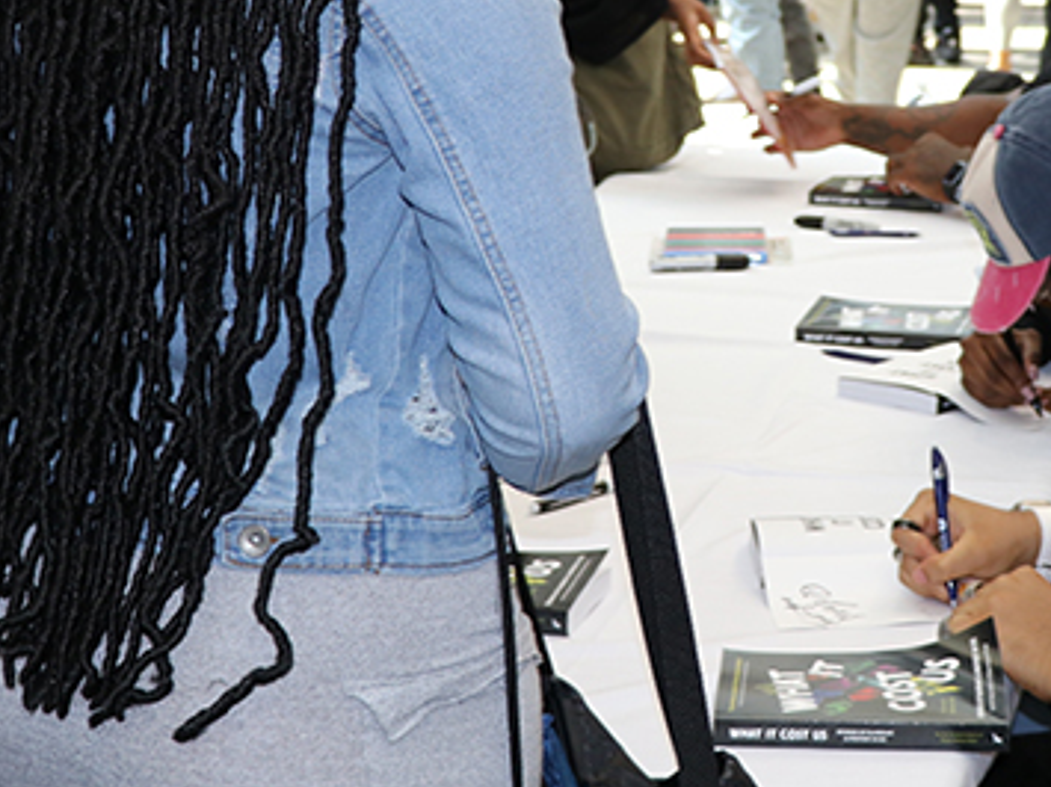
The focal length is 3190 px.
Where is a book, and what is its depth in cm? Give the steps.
Pixel: (868, 696)
Edge pixels: (712, 702), (1013, 690)
Size in the image = √((1013 - 712)² + (702 - 690)²) = 301 px
Real size ≈ 20.7 cm
Distance = focal length · real size / size in the image = 3190 · 20.7 / 301 = 219.4 cm
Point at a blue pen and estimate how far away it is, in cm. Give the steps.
Pixel: (942, 513)
Edge pixels: (937, 451), (954, 605)
Size in the image = √((954 - 937)² + (605 - 451)²) = 155 px
Real size ≈ 11.5 cm
Distance = focal length · real size / size in the image = 3190 · 11.5 / 155 = 236.7 cm
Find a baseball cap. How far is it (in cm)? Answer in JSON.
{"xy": [1046, 187], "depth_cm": 283.5}
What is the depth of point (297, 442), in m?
1.716
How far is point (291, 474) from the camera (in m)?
1.719
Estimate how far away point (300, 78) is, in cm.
168.4
